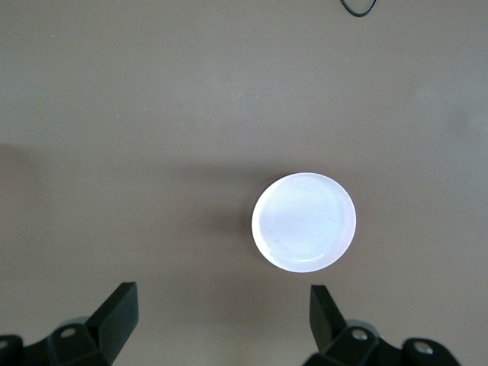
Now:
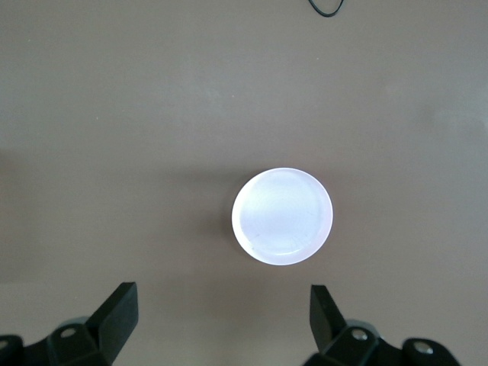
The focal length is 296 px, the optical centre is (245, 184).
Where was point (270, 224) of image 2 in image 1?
[290, 230]
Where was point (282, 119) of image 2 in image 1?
[307, 122]
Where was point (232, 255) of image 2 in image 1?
[250, 260]
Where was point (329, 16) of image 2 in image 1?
[361, 16]
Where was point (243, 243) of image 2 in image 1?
[262, 248]
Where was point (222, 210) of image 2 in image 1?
[241, 214]
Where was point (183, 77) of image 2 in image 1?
[206, 76]
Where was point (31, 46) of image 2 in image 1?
[54, 41]
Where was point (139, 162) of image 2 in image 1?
[159, 163]
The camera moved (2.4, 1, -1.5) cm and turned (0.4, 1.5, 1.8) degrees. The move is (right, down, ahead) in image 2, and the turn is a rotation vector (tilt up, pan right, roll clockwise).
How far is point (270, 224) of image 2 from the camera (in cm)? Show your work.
Match in image 1: (290, 230)
Lens distortion: small
Corrected for the turn = (290, 230) rotated by (-0.4, -1.5, -1.8) degrees = (284, 231)
Disparity in x = 284 - 270 = 14 px
Pixels from centre = 284 - 245 = 39 px
Depth = (focal length * move right - pixels from centre * move ahead) / disparity = (296 * 2.4 - 39 * (-1.5)) / 14 = (710.4 - (-58.5)) / 14 = 768.9 / 14 = 54.9 cm
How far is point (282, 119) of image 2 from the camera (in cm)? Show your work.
Match in image 1: (307, 122)
Lens distortion: small
Corrected for the turn = (307, 122) rotated by (-0.4, -1.5, -1.8) degrees = (297, 123)
Disparity in x = 297 - 282 = 15 px
Pixels from centre = 297 - 245 = 52 px
Depth = (focal length * move right - pixels from centre * move ahead) / disparity = (296 * 2.4 - 52 * (-1.5)) / 15 = (710.4 - (-78)) / 15 = 788.4 / 15 = 52.6 cm
